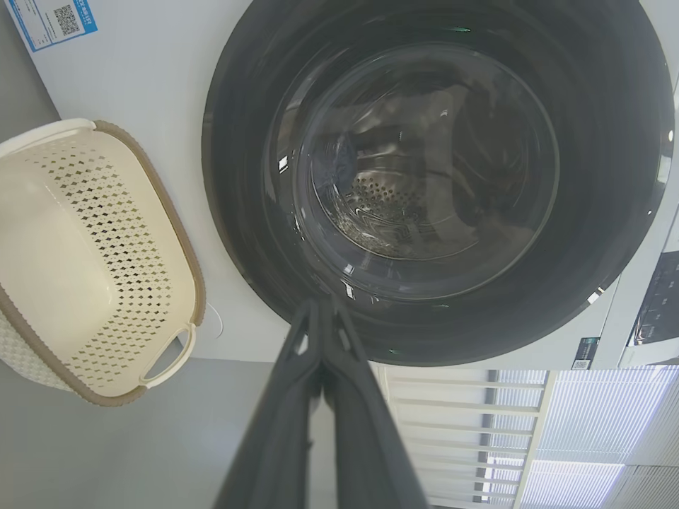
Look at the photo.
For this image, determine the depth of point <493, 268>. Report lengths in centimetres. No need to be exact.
42
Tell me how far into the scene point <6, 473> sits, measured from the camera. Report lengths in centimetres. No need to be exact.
35
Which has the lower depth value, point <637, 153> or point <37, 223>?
point <637, 153>
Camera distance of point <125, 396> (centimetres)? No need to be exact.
37
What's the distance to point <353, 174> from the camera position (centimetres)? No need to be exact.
42
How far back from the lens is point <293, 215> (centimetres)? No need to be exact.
42
